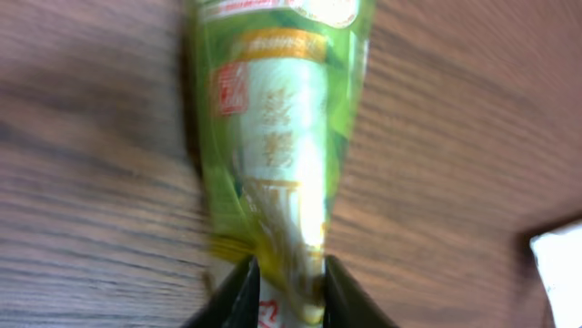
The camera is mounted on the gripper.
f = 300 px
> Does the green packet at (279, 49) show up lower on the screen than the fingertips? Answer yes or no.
no
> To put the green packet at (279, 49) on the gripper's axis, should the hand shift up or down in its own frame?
up
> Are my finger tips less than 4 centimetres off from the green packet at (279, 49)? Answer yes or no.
no
